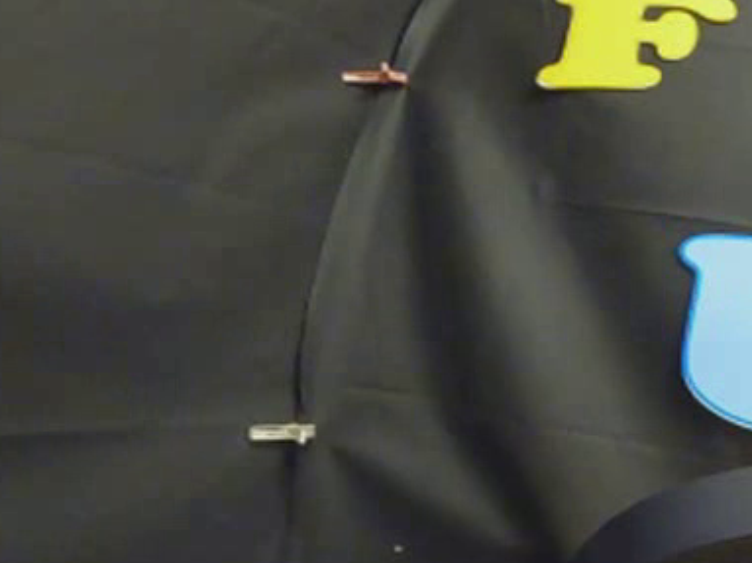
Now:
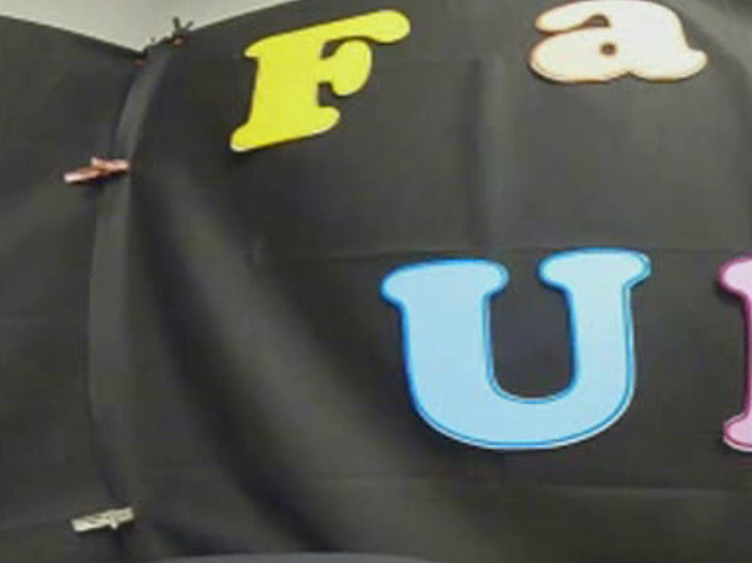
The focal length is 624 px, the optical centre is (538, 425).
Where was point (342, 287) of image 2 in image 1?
[636, 241]
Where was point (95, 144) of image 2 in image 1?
[378, 51]
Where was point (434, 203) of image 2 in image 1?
[747, 180]
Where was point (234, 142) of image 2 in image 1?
[541, 78]
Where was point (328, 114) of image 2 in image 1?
[650, 73]
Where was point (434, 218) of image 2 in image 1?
[746, 194]
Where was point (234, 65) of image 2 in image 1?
[543, 8]
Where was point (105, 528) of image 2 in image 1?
[284, 442]
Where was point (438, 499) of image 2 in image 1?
[667, 469]
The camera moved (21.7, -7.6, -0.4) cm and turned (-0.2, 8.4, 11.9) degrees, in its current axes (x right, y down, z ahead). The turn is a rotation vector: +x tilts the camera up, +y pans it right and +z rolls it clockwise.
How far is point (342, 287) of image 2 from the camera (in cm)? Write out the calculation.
Match in image 1: (636, 241)
Lens distortion: too large to triangulate
Estimated depth ≈ 78.7 cm
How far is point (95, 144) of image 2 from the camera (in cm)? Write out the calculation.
Match in image 1: (378, 51)
Lens distortion: too large to triangulate
Estimated depth ≈ 75.1 cm
